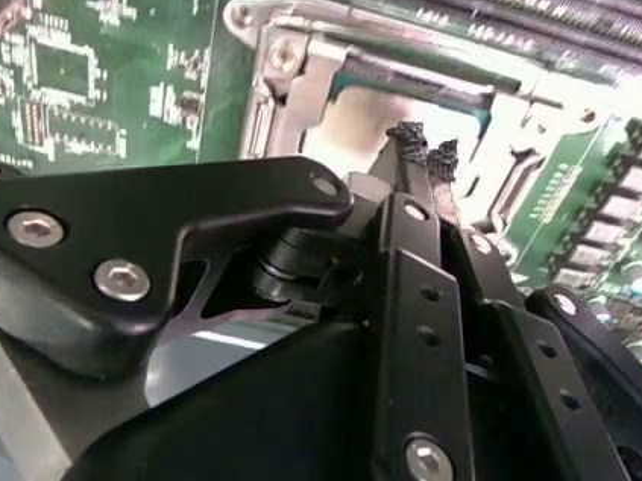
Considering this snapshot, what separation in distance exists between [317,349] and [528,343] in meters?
0.033

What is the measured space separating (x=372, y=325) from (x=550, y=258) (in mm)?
128

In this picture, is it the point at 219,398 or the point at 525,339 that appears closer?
the point at 219,398

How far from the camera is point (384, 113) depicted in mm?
160

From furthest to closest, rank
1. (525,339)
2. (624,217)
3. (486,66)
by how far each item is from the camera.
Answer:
(624,217) > (486,66) > (525,339)

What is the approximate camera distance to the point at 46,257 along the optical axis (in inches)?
2.86

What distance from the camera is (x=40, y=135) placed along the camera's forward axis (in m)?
0.182

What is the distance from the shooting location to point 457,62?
149 mm

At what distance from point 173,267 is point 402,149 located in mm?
89

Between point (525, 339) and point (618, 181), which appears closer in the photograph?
point (525, 339)

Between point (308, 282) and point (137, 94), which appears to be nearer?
point (308, 282)

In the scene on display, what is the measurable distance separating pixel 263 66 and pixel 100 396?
0.333 feet

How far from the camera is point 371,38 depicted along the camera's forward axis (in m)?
0.147

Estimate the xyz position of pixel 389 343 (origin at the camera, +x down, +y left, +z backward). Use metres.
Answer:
(0.013, -0.009, -0.077)

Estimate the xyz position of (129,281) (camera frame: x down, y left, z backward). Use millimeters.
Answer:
(5, 23, -75)

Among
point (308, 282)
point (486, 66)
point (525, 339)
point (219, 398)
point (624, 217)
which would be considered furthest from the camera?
point (624, 217)

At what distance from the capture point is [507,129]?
0.514ft

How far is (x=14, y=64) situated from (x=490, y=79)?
128mm

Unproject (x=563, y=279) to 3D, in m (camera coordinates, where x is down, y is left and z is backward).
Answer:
(0.013, -0.080, -0.193)

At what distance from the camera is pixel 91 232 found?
7.9 cm

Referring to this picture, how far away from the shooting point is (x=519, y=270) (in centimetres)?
19.8

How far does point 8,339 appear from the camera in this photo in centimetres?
7.4
